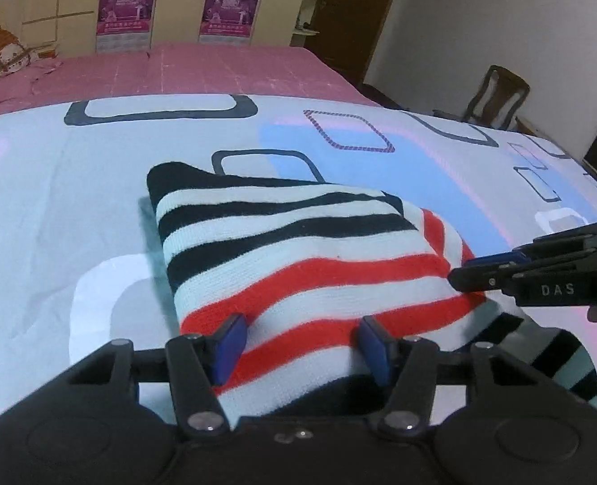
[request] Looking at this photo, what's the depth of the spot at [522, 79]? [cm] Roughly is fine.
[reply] 191 cm
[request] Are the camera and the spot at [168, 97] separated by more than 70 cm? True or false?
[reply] false
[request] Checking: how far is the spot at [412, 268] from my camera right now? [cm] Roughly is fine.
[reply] 19 cm
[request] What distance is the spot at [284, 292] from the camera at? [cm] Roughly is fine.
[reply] 15 cm
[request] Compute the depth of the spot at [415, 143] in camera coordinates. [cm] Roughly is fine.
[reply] 49 cm
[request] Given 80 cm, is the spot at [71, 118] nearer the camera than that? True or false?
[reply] true
